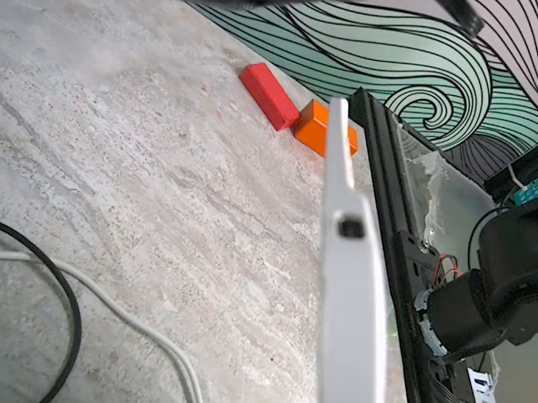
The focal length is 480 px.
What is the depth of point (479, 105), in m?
0.658
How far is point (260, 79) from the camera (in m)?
0.441
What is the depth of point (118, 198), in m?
0.293
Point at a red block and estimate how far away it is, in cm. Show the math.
Location: (256, 77)
Edges: (249, 66), (290, 124)
Apparent size = sqrt((290 - 249)^2 + (124 - 66)^2) = 71 px
True size ≈ 6.2 cm
Depth = focal length * true size / apparent size = 480 * 6.2 / 71 = 41.9 cm
